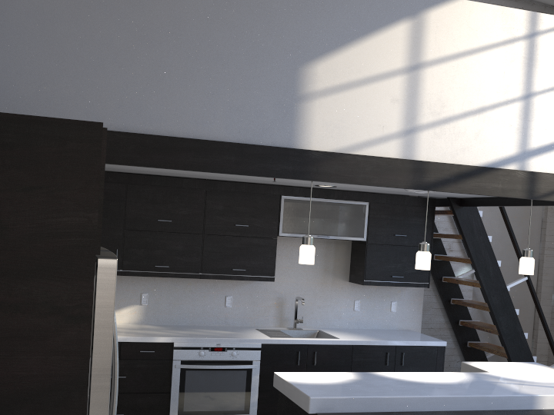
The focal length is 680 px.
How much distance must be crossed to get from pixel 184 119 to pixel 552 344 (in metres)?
4.96

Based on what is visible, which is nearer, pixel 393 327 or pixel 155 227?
pixel 155 227

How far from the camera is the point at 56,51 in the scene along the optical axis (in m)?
3.88

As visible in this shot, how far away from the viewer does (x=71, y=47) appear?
3.91 m

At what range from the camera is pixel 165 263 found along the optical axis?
6073 mm

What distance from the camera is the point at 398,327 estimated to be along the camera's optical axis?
23.6 feet

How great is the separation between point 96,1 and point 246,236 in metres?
2.88

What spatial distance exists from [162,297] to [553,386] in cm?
346

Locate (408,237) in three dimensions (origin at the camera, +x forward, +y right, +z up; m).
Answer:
(6.87, 1.31, -0.30)

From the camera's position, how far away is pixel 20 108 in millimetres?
3813

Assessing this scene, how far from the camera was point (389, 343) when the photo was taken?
642 cm

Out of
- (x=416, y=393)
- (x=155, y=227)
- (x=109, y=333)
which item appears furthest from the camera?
(x=155, y=227)

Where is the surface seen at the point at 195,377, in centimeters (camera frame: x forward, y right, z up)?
(579, -70, -147)

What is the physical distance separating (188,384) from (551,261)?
15.9 ft

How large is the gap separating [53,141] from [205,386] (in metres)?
4.16

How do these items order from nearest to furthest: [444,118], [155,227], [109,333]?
1. [109,333]
2. [444,118]
3. [155,227]

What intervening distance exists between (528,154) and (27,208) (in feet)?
12.7

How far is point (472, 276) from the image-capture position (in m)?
7.96

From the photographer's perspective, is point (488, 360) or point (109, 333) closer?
point (109, 333)

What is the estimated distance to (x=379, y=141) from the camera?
4544mm

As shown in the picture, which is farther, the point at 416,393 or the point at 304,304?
the point at 304,304

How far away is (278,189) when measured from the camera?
6.42 meters

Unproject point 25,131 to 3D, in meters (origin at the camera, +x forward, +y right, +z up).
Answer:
(2.02, -0.75, 0.23)
